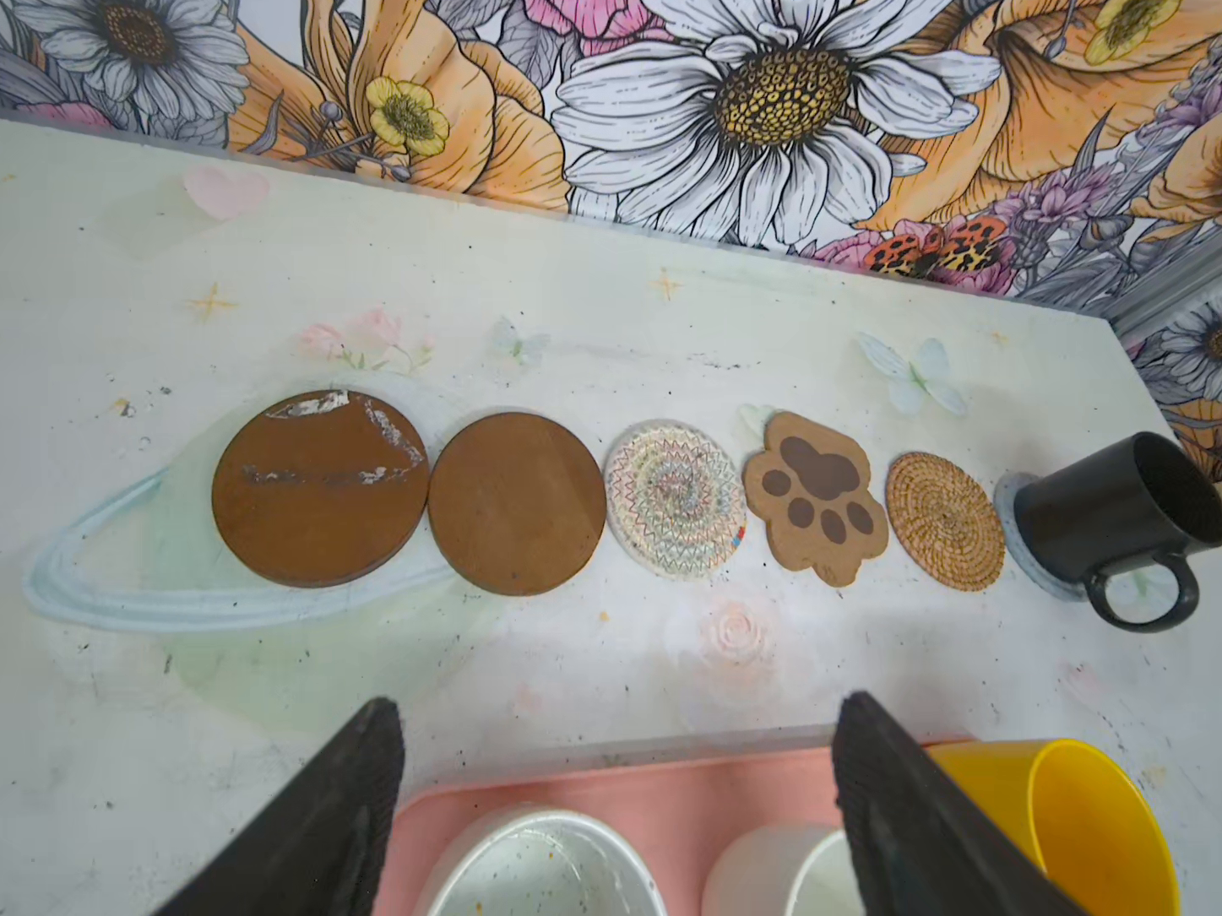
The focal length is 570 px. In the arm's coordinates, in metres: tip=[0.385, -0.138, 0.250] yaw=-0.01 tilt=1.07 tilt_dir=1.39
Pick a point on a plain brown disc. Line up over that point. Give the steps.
Plain brown disc: pixel (516, 487)
Going straight down, the gripper lands at: (483, 783)
Gap right in the image ≈ 0.003 m
Gap up in the image ≈ 0.145 m
Image right, in the arm's axes = (cos(yaw), sin(yaw)) = (cos(-0.01), sin(-0.01)) = (1.000, -0.010)
Image up, in the arm's axes = (-sin(yaw), cos(yaw)) = (0.010, 1.000)
Move = gap right × image right + gap up × image up = 0.003 × (1.000, -0.010) + 0.145 × (0.010, 1.000) = (0.004, 0.145) m
Goal = tip + move = (0.385, -0.138) + (0.004, 0.145) = (0.389, 0.007) m
Length of the move = √(0.004² + 0.145²) = 0.145 m
Lined up before moving (within 0.02 m)? 0.145 ≥ 0.02, so no
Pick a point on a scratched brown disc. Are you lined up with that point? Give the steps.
Scratched brown disc: pixel (318, 495)
Going straight down, the gripper lands at: (483, 783)
Gap right in the image ≈ -0.105 m
Gap up in the image ≈ 0.127 m
Image right, in the arm's axes = (cos(yaw), sin(yaw)) = (cos(-0.01), sin(-0.01)) = (1.000, -0.010)
Image up, in the arm's axes = (-sin(yaw), cos(yaw)) = (0.010, 1.000)
Move = gap right × image right + gap up × image up = -0.105 × (1.000, -0.010) + 0.127 × (0.010, 1.000) = (-0.104, 0.128) m
Goal = tip + move = (0.385, -0.138) + (-0.104, 0.128) = (0.281, -0.010) m
Length of the move = √((-0.104)² + 0.128²) = 0.165 m
Lined up (within 0.02 m)? 0.165 ≥ 0.02, so no
